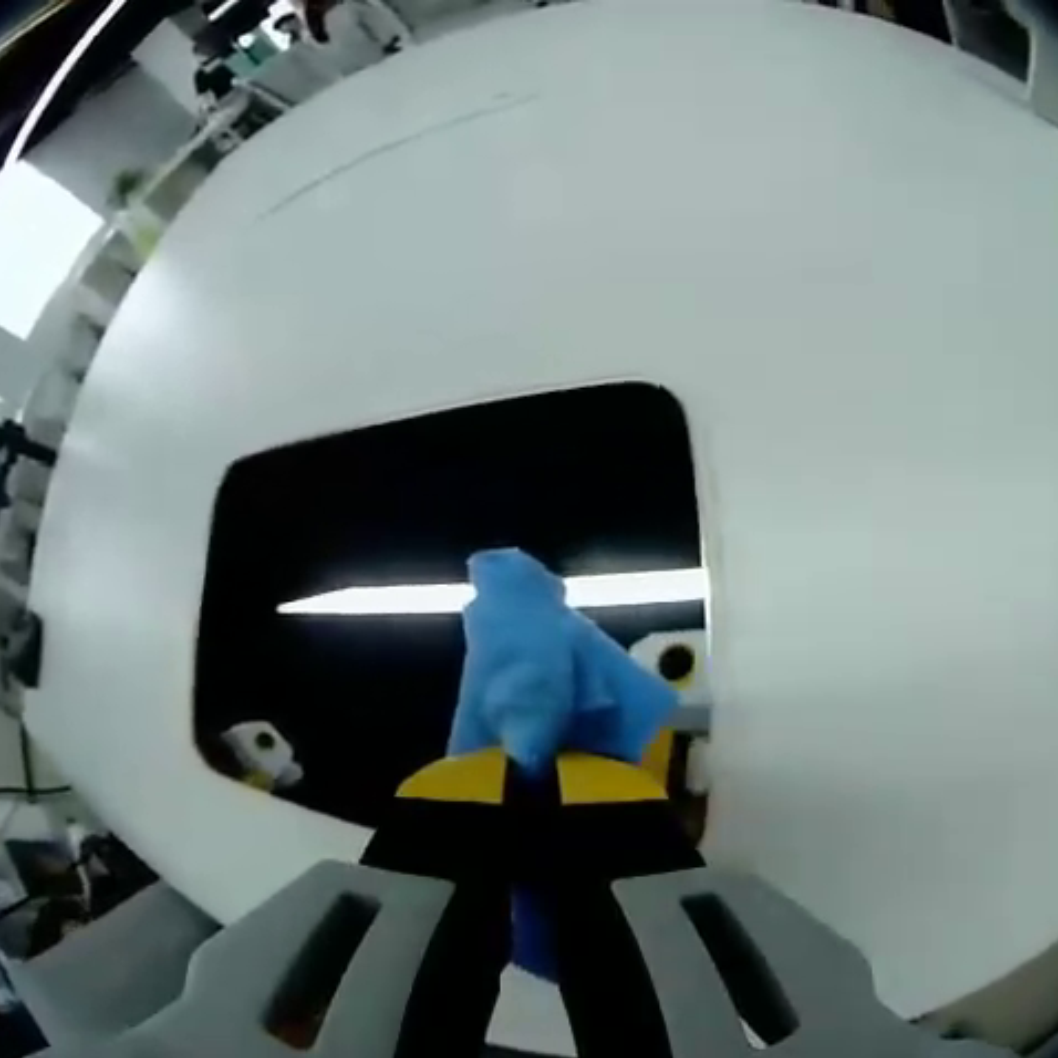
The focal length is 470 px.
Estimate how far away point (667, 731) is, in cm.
11.8
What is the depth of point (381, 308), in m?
0.214
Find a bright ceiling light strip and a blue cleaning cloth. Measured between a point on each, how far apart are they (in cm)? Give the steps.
Bright ceiling light strip: at (687, 585), depth ≈ 12.7 cm
Blue cleaning cloth: at (550, 687), depth ≈ 10.3 cm
Difference across the image ≈ 4.7 cm
Depth difference = 12.7 − 10.3 = 2.4 cm
Straight-line distance = √(difference across the image² + depth difference²) = √(4.7² + 2.4²) = 5.3 cm
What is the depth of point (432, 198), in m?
0.235
